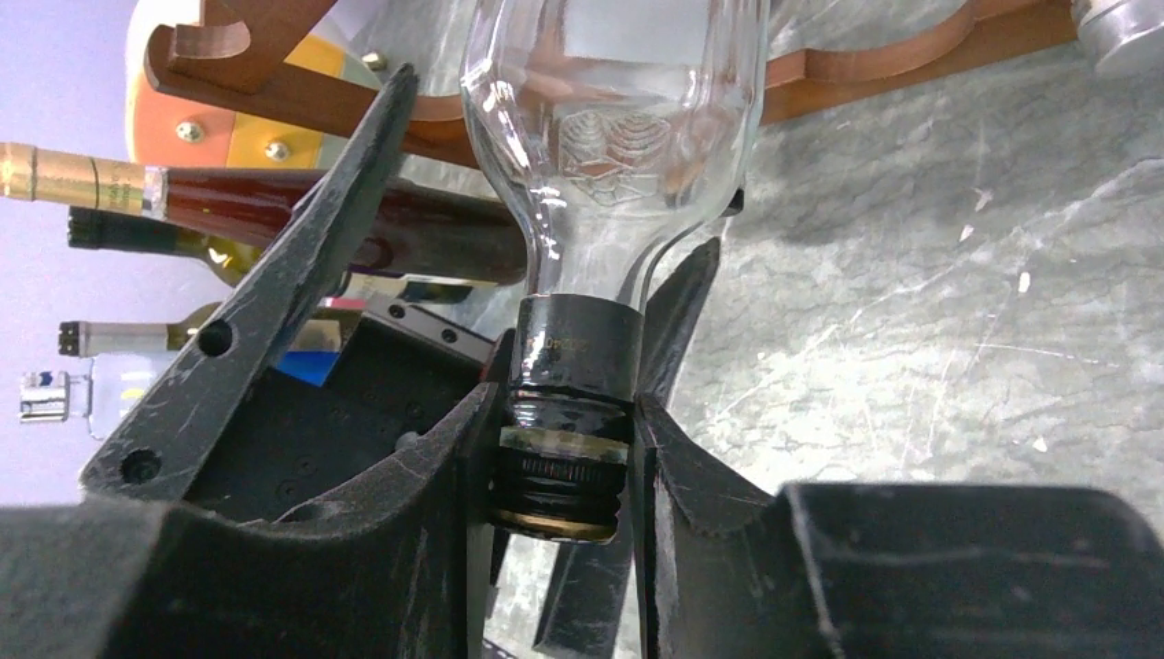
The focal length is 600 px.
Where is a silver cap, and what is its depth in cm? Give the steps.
Pixel: (41, 385)
Edges: (44, 371), (44, 420)
Span in the image = 420 - 371 = 49 px
Real span ≈ 3.2 cm
Distance from the camera = focal length · real span / span in the image = 600 · 3.2 / 49 = 39.2 cm
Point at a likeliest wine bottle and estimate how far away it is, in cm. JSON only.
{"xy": [446, 234], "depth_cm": 43.7}
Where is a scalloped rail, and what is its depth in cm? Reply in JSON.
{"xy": [216, 65], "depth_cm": 27.6}
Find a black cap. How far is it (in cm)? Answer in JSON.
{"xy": [70, 328], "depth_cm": 46.1}
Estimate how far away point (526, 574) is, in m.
0.49
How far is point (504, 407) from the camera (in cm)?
13.3
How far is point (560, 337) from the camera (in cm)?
12.6
